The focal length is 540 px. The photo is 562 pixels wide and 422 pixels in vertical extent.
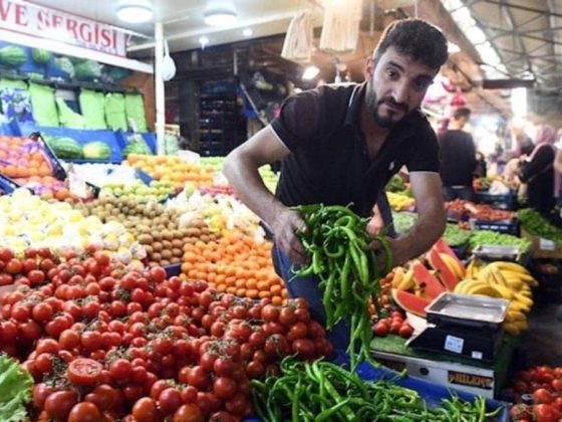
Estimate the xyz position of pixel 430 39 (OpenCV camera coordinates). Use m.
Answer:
(0.62, -0.71, 2.21)

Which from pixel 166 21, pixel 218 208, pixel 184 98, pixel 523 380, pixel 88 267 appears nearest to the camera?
pixel 88 267

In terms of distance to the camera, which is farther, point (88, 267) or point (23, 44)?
point (23, 44)

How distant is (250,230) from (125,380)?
4142mm

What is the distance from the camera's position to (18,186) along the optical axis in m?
5.33

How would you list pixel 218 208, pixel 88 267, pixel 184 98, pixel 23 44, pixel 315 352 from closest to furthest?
pixel 315 352 → pixel 88 267 → pixel 218 208 → pixel 23 44 → pixel 184 98

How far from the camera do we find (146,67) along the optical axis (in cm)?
974

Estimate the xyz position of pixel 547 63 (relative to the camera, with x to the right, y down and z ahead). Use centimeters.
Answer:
(829, -458, 1667)

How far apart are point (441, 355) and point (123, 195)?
4492 millimetres

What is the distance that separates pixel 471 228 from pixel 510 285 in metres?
2.62

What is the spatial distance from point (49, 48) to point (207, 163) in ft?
9.37

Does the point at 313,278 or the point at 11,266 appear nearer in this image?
the point at 313,278

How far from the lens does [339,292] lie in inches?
73.4

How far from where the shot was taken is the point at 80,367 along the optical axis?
5.44ft

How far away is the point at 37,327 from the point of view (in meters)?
2.14

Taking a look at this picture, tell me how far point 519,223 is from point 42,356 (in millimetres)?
6949

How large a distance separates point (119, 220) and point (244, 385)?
3.74 metres

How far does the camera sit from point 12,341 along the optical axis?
2107 mm

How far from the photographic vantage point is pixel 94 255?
322cm

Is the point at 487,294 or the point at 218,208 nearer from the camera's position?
the point at 487,294

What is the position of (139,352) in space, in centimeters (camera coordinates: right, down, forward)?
(-50, 50, 190)

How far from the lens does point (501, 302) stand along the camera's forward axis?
3641 mm

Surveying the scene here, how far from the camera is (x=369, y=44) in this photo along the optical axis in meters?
8.42
